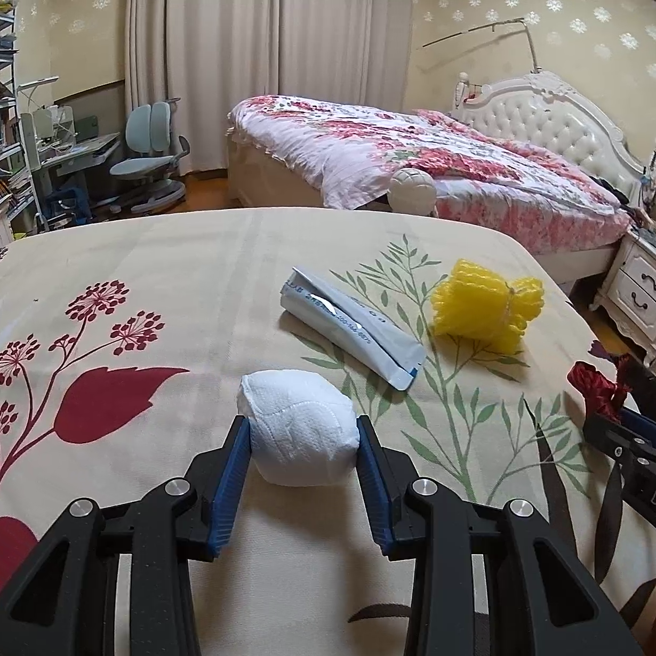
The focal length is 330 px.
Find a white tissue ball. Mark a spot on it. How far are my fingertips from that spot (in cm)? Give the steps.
Where the fingertips would meet: pixel (302, 430), depth ≈ 13.1 cm
White tissue ball: pixel (300, 417), depth ≈ 10.8 cm
Forward = object depth - fingertip depth = 10.8 - 13.1 = -2.3 cm
Right of the fingertips ≈ -0.1 cm
Down from the fingertips ≈ -1.0 cm
Distance = √(forward² + right² + down²) = √((-2.3)² + (-0.1)² + (-1.0)²) = 2.5 cm
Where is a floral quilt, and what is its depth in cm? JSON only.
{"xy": [522, 191], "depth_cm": 68.6}
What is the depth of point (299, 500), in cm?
12.6
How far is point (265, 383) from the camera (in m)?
0.12
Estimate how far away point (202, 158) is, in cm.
236.5
